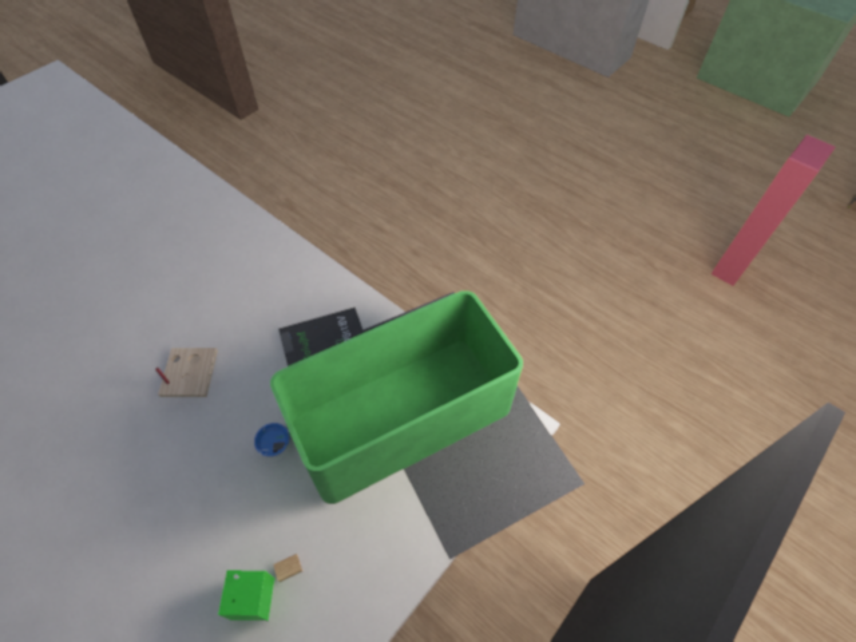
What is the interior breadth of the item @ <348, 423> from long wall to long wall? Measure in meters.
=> 0.185
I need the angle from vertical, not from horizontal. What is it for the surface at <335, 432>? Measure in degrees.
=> 90
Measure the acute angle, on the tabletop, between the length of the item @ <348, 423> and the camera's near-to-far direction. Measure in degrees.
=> 61
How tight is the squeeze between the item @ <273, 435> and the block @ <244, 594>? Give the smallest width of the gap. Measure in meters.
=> 0.208
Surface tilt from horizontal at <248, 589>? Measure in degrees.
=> 0
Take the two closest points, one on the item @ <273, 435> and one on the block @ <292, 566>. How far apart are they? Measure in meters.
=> 0.185
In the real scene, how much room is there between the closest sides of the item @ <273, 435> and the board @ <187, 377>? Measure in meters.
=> 0.143
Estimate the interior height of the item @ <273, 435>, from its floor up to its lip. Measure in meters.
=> 0.011
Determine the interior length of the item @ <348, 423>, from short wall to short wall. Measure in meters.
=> 0.393
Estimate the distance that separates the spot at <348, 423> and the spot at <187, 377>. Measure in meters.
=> 0.351
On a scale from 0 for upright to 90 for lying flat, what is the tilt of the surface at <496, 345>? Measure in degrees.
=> 0
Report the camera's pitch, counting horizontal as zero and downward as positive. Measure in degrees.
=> 56
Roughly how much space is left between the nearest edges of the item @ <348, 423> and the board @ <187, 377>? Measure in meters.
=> 0.186
